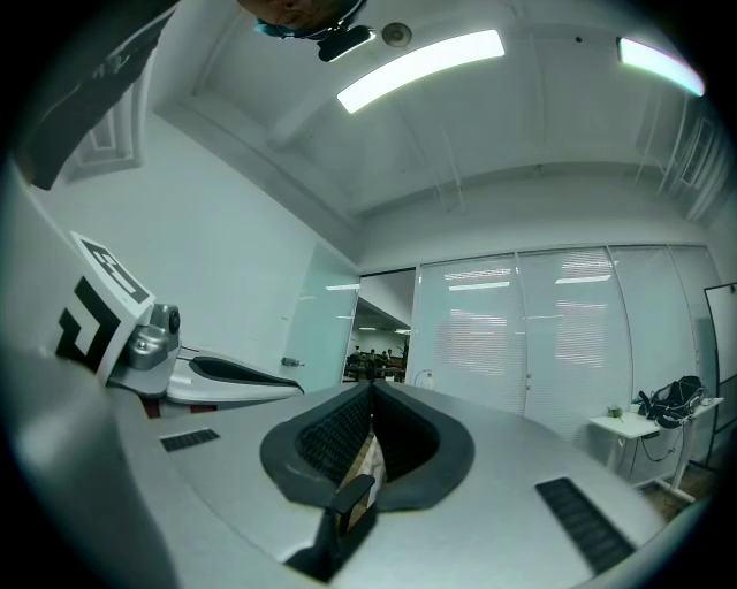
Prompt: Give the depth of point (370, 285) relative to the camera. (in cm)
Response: 282.3 cm

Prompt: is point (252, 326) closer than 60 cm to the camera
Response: nope

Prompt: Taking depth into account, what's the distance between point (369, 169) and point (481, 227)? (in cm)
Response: 163.0 cm

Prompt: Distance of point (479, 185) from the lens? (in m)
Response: 1.962 m

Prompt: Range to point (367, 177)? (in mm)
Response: 2178 mm

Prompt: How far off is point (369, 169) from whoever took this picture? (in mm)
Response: 2054 mm

